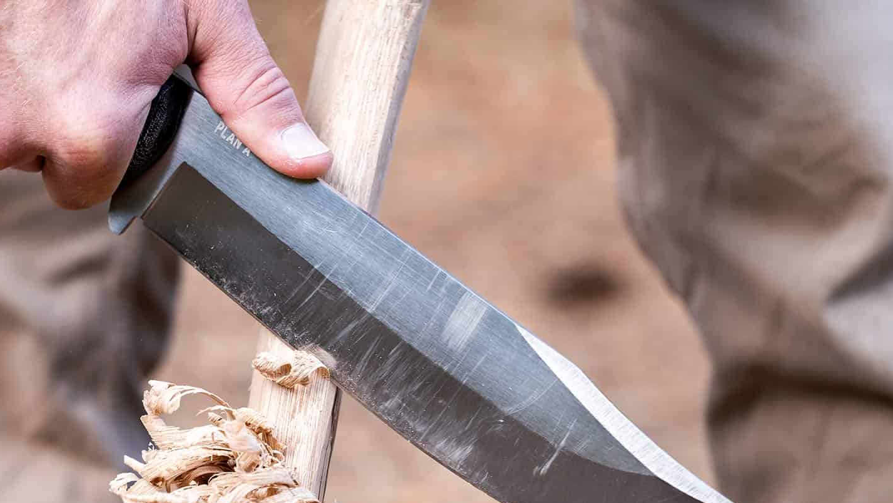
Input: whether point (x=825, y=431) is farther from the viewer than point (x=363, y=63)
(yes/no)
Output: Yes
Input: Based on this photo, what's the distance between point (x=363, y=63) and point (x=485, y=411) in centimeters? Reply in plain English.
Output: approx 10.3 cm
Input: Please tell me the depth of the black knife handle @ (x=159, y=128) as seen from the camera. Use centimeters. Reply in plain English.
Output: I'd estimate 47.4 cm.
Input: how far is point (x=825, y=431) from the black knife handle @ (x=159, y=128) in real life
Use centimeters. Reply in plain English.
Output: About 25.4 cm, straight-line.
Input: At what distance from the camera does the knife blade @ (x=420, y=346) appear in centimeters? Reply in plain English.
Output: Looks like 47.0 cm.
